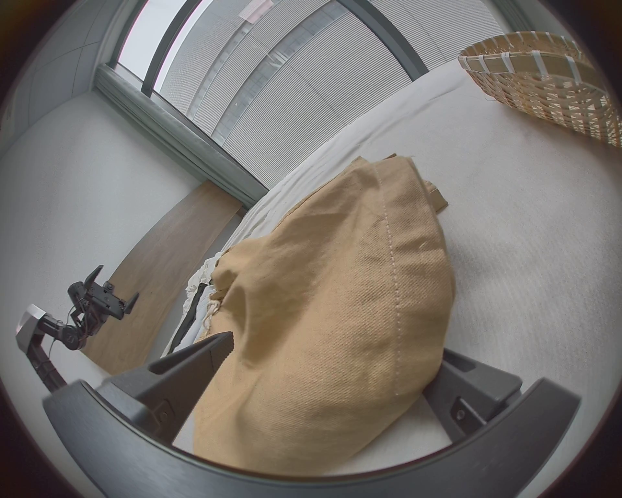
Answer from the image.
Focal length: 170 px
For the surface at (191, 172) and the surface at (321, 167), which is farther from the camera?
the surface at (191, 172)

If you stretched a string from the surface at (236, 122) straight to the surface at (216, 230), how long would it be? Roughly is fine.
That's roughly 0.86m.

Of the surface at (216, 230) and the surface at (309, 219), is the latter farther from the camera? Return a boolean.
False

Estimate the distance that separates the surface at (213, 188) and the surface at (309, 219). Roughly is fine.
roughly 1.51m

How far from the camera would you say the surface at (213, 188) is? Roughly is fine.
Close to 1.27m.

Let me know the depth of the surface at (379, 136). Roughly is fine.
The surface at (379, 136) sits about 0.30m away.

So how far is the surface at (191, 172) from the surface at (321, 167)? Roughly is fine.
Looks like 1.35m.

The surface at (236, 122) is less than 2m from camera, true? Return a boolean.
True

